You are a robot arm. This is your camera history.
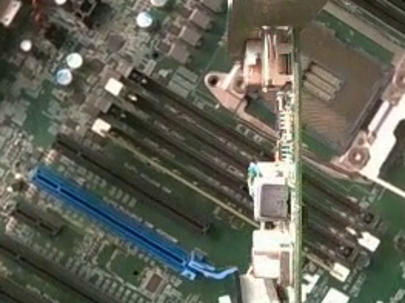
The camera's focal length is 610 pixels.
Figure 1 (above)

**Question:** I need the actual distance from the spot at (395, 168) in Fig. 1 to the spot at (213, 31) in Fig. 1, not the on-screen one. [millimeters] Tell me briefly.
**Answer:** Just about 119mm.

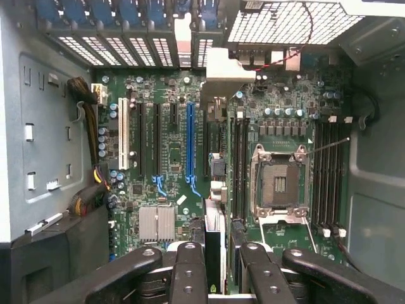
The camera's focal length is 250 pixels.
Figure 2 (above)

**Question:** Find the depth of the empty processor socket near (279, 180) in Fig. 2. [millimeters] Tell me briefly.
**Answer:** Roughly 322mm.

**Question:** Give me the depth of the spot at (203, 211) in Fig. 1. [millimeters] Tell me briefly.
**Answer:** Maybe 317mm.

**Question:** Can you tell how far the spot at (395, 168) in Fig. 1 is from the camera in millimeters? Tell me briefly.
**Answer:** 316mm from the camera.

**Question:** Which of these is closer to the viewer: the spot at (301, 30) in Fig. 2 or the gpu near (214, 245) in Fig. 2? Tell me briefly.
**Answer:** The gpu near (214, 245) in Fig. 2 is closer to the camera.

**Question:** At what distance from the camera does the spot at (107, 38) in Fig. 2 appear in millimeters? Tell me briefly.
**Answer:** About 214mm from the camera.

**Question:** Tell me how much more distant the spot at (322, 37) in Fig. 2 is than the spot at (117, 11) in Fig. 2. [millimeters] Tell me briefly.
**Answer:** Around 67mm, I think.

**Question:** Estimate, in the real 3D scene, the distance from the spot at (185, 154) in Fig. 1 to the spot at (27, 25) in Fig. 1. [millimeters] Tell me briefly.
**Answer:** They're about 104mm apart.

